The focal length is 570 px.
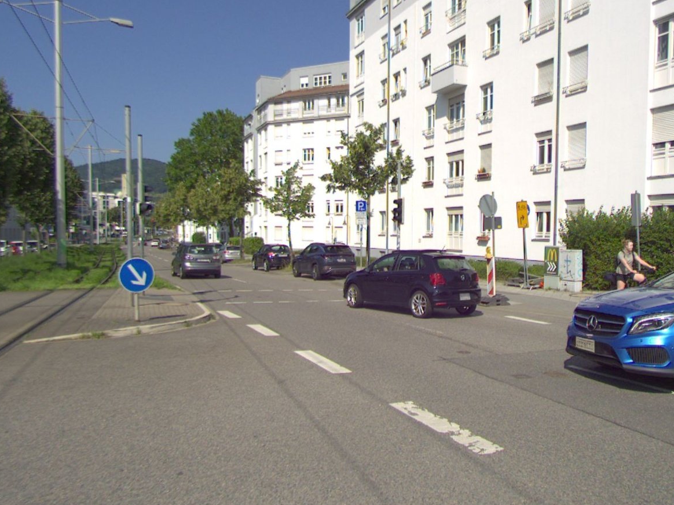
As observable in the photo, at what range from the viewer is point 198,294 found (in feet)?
60.1

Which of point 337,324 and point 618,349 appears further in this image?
point 337,324

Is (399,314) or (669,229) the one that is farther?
(669,229)

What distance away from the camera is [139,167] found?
1619 cm

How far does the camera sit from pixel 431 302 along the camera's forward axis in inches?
486

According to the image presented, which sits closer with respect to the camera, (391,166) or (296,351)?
(296,351)

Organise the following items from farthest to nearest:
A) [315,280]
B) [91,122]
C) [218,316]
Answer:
[91,122]
[315,280]
[218,316]

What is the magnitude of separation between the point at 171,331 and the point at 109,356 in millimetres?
2352

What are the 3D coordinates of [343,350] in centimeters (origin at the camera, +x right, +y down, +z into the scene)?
(11, 137, 838)

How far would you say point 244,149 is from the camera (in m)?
79.7

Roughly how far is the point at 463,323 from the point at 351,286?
3.91 meters

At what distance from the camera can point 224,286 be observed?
860 inches

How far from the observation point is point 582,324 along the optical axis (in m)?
6.84

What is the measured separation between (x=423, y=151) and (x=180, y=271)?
1495 cm

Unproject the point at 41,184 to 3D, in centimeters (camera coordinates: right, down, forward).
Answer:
(-2580, -575, 5356)

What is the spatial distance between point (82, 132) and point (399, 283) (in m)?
21.6

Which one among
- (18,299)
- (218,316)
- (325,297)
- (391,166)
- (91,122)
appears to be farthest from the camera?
(91,122)

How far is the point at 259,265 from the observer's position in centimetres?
3509

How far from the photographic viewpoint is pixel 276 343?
9.00 m

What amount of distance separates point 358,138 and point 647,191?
10912 millimetres

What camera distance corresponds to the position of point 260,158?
72209 mm

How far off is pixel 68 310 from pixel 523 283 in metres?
14.5

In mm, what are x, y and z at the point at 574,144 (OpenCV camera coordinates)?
(9301, -4071, 21684)
